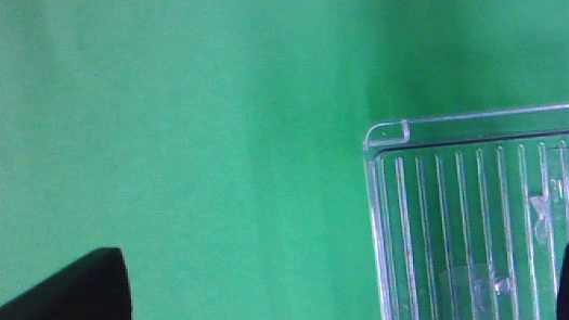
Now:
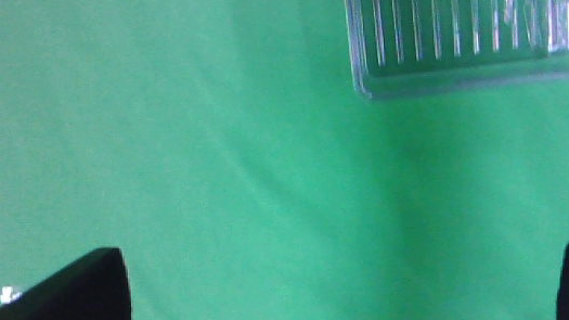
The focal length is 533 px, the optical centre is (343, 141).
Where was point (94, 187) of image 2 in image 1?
out of view
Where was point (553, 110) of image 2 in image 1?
out of view
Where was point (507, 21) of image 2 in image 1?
out of view
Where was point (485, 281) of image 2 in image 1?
out of view
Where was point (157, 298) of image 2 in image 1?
out of view
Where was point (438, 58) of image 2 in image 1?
out of view
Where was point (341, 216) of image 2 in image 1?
out of view
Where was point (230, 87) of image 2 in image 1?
out of view
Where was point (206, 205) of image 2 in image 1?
out of view
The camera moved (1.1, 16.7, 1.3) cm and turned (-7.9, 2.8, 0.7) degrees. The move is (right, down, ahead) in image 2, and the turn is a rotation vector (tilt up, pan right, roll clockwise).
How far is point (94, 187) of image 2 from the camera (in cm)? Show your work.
Same point in image 1: out of view, so can't triangulate
Depth by eye ≈ 32.5 cm
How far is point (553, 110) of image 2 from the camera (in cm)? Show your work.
Same point in image 1: out of view, so can't triangulate
Depth by eye ≈ 31.8 cm
